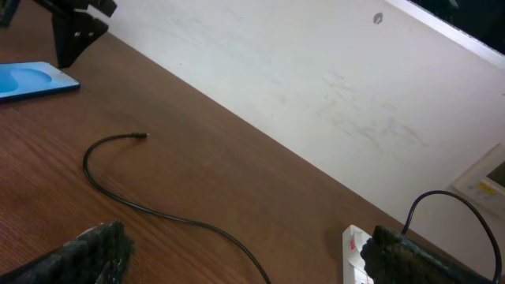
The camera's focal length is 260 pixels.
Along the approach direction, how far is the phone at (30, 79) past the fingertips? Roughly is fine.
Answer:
29 centimeters
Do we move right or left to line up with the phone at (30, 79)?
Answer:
Left
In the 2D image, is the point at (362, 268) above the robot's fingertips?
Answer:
No
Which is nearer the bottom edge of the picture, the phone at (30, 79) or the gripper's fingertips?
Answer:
The gripper's fingertips
